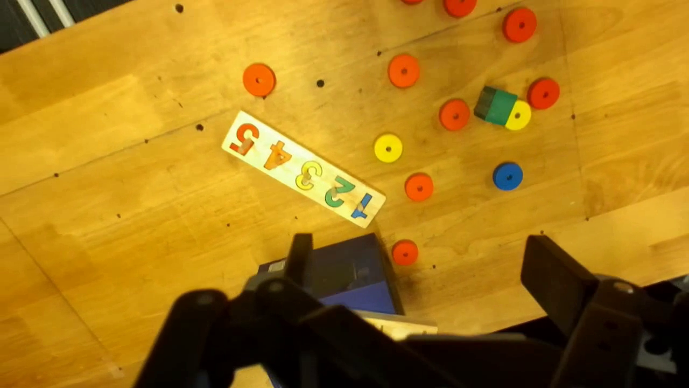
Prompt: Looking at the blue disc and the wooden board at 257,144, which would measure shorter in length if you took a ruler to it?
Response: The blue disc

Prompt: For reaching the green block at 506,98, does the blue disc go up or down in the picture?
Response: Up

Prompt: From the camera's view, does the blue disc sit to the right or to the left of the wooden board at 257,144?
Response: Right

